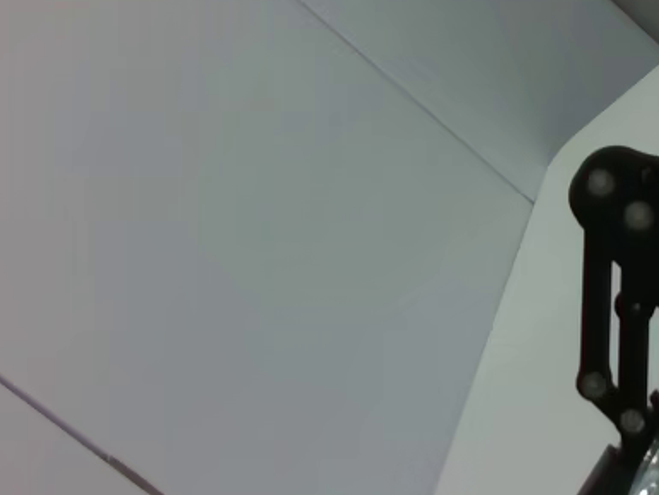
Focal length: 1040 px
> dist the spot at <541, 266> to the spot at <132, 329> in cm?
31.0 centimetres.
> In this picture, how far from the camera is the spot at <132, 329> in cm?
58.0 centimetres.
> Find the depth of the spot at <127, 458>. In cm, please.
54.6 centimetres.
> Guess how far the spot at <339, 473> is from the lens. In cm, please.
61.3 centimetres.
> From where this photo was taken, how far away is the spot at <67, 12> in cm?
65.4 centimetres.
